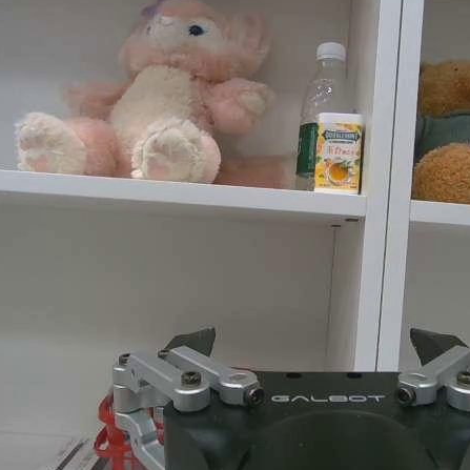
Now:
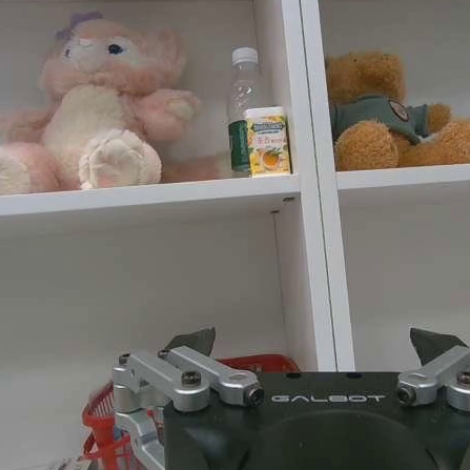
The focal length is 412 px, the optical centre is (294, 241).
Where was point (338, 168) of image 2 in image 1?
[414, 195]
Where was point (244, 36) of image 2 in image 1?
[335, 29]
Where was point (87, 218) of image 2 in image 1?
[136, 205]
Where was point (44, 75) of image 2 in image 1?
[124, 50]
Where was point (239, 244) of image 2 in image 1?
[292, 253]
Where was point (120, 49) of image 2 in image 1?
[201, 31]
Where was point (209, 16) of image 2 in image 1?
[302, 4]
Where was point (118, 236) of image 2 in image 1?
[171, 223]
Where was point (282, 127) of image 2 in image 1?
[357, 138]
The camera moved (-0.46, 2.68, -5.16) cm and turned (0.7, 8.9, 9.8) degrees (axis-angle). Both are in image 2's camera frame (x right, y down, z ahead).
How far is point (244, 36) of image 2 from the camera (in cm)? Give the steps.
Match in image 1: (335, 29)
Lens distortion: small
Without the rotation = (335, 29) rotated by (-0.7, -8.9, -9.8) degrees = (235, 36)
Shift in x = 235 - 244 = -9 px, too small to triangulate
Depth by eye: about 64.2 cm
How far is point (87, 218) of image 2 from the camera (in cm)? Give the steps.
Match in image 1: (136, 205)
Lens distortion: small
Without the rotation = (136, 205) rotated by (-0.7, -8.9, -9.8) degrees = (54, 243)
Shift in x = 54 - 87 = -33 px
Pixels from centre = 54 - 294 = -240 px
Depth = (focal length * move right - pixels from centre * move ahead) / shift = (412 * (-0.46) - (-240) * (-5.16)) / (-33) = (-189.52 - 1238.4) / (-33) = -1427.92 / (-33) = 43.3 cm
